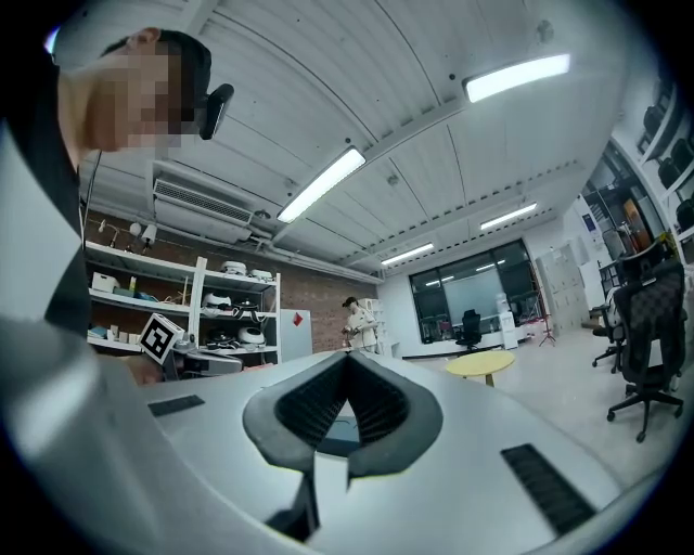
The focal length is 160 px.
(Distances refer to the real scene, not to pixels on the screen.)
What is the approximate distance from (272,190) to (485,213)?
13.103ft

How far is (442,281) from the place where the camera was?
4.677 meters

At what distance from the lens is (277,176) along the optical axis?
1766 millimetres

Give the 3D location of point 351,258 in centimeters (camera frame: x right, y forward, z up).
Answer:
(9.4, 416.2, 36.2)

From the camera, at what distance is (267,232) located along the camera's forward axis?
2.822 meters

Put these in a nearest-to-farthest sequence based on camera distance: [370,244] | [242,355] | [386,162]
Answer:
[386,162] < [242,355] < [370,244]

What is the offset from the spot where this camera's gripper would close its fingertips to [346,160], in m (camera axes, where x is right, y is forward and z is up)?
(-0.008, 1.186, 1.045)

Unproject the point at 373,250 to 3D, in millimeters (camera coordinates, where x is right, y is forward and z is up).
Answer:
(590, 3764, 506)

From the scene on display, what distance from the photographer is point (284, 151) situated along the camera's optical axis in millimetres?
1470

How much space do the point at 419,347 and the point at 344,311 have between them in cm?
260.4

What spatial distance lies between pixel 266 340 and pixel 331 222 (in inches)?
88.06

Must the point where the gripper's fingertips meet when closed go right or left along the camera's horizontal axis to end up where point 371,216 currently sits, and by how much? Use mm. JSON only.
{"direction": "right", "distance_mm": 413}

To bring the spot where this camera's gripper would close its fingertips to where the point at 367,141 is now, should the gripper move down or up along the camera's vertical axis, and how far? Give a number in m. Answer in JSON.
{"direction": "up", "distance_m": 1.457}

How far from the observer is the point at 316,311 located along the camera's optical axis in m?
3.470

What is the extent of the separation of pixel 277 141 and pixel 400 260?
14.917 ft

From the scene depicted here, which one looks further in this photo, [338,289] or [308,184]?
[338,289]

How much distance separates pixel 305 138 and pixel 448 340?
5.355 metres

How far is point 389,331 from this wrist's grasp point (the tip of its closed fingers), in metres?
5.586

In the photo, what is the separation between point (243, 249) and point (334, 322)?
2.473 metres

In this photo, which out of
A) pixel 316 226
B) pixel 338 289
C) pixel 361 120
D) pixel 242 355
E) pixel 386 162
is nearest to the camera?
pixel 361 120

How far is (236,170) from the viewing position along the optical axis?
1.552 meters

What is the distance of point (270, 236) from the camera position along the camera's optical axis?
266.0 cm

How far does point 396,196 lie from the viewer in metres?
2.335

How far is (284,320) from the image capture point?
86.57 inches

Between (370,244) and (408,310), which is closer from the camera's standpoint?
(370,244)

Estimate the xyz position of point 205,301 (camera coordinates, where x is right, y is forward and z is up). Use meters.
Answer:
(-1.719, 1.596, -0.353)
